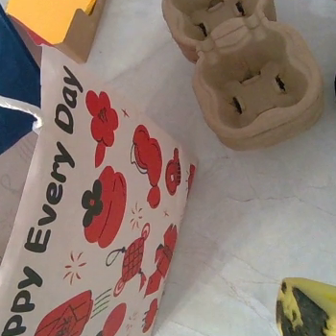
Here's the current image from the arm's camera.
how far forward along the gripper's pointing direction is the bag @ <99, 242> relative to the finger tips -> 141 mm
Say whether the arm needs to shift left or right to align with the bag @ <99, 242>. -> left
